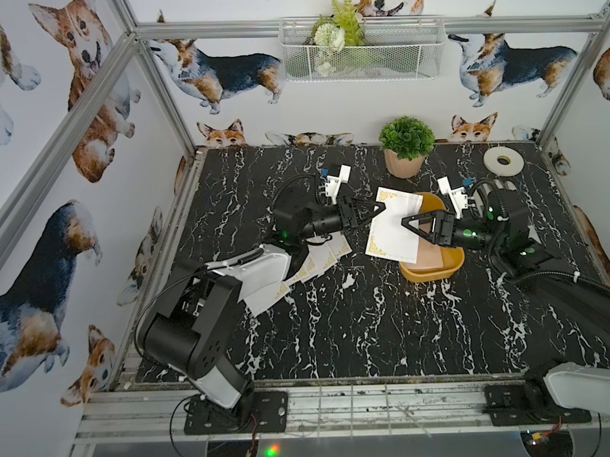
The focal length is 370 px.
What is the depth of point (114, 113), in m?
0.870
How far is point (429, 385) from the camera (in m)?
0.799
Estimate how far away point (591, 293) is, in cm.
52.3
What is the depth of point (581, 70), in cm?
103.8
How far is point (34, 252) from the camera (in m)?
0.633
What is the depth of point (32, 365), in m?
0.633
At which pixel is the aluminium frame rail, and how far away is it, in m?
(143, 23), 0.938 m
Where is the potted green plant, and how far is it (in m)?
(405, 141), 1.013 m
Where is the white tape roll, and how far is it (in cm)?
(490, 157), 121.1 cm
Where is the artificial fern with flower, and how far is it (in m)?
(330, 35), 0.837 m
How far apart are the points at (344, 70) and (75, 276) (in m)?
0.720
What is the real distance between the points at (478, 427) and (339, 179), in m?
0.563
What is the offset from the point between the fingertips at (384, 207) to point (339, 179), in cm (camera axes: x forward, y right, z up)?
-0.9, -9.4, 6.0
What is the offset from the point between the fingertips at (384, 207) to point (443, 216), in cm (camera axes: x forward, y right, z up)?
-7.6, 10.8, -1.0
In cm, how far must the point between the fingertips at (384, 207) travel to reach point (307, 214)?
17.5
